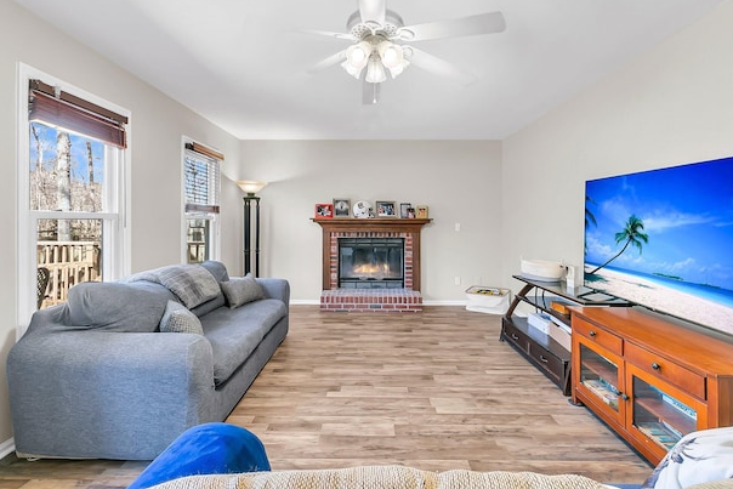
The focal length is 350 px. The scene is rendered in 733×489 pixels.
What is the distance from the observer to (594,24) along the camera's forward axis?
2176 mm

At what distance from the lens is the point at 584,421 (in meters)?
2.19

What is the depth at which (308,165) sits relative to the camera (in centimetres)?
525

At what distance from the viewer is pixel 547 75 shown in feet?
9.60

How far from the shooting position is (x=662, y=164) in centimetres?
237

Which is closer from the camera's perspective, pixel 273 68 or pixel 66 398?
pixel 66 398

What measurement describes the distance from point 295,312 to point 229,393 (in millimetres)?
2678

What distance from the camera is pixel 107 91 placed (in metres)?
2.61

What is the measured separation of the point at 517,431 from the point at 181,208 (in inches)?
143

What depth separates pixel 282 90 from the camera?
323 centimetres

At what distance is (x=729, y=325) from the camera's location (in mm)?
1706

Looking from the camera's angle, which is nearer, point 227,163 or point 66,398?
point 66,398

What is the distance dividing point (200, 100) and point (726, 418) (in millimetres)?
4364

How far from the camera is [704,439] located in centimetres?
77

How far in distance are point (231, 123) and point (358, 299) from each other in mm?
2875

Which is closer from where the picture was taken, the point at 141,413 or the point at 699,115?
the point at 141,413

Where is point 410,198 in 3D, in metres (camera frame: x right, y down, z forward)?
(0.67, -0.70, 5.28)

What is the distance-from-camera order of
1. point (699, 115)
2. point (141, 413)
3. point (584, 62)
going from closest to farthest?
1. point (141, 413)
2. point (699, 115)
3. point (584, 62)

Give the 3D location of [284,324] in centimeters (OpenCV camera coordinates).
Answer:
(-85, 83, 357)

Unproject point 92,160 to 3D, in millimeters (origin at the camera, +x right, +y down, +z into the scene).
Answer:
(-2068, -632, 2600)

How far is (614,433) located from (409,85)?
2964 millimetres

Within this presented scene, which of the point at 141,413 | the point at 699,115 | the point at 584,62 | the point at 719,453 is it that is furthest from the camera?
the point at 584,62

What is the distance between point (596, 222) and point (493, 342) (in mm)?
1552
